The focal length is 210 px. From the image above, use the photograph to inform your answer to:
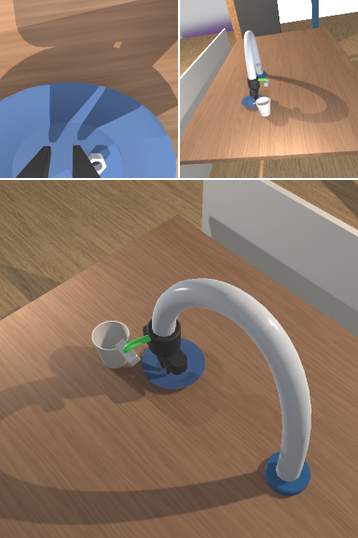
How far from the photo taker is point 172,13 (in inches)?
5.17

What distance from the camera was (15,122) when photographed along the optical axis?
128 millimetres

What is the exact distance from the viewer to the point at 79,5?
0.124m

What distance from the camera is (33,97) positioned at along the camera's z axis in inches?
4.70

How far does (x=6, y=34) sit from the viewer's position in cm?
12.4

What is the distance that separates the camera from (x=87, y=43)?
13.1 centimetres

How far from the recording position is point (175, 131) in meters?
0.158

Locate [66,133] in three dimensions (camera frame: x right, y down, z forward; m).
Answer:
(-0.016, 0.031, 0.144)

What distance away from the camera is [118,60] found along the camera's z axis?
0.448 feet

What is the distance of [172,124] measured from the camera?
155 millimetres

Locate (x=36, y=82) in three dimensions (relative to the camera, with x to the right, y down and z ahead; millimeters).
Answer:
(-34, -4, 135)
